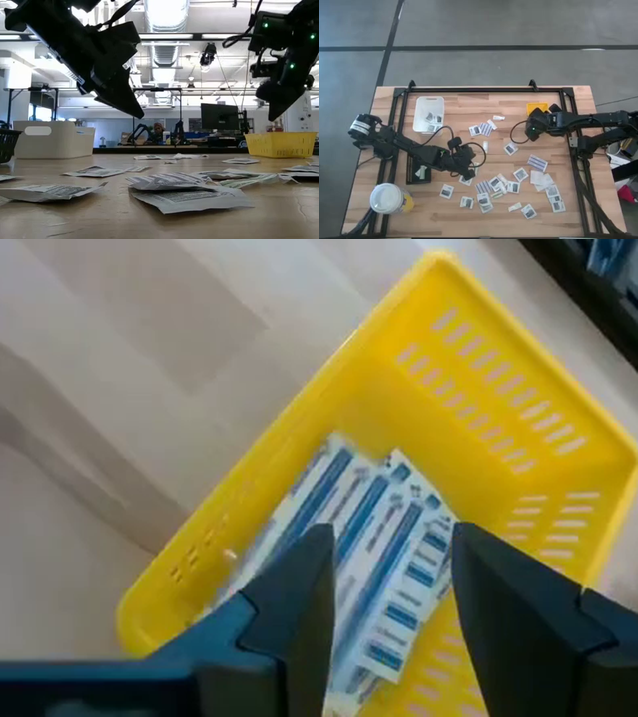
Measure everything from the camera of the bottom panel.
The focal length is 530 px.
Would the gripper have to move left or right to meet the yellow basket at pixel x=551, y=450? Answer in a sentence.
Answer: To grasp the yellow basket at pixel x=551, y=450, the jaws have to slide right.
How much farther forward along the gripper's pointing direction is the yellow basket at pixel x=551, y=450 than the fingertips? Answer in a sentence.
Answer: The forward distance from the fingertips along the gripper's pointing direction to the yellow basket at pixel x=551, y=450 is 10.5 centimeters.
